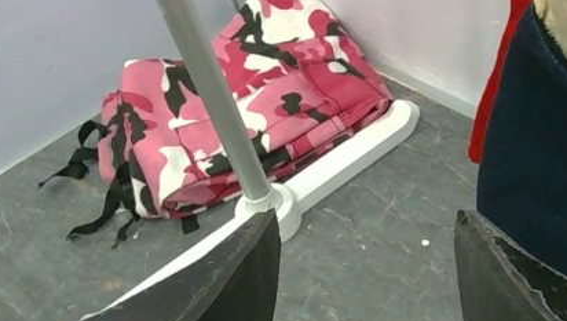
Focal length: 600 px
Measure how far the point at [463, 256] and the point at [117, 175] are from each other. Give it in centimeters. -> 56.8 centimeters
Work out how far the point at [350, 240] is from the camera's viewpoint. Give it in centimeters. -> 53.3 centimeters
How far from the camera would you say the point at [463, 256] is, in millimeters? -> 133 millimeters
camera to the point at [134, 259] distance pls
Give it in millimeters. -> 593 millimeters
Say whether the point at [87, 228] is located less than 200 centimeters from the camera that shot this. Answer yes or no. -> yes
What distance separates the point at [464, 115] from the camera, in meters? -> 0.607 meters
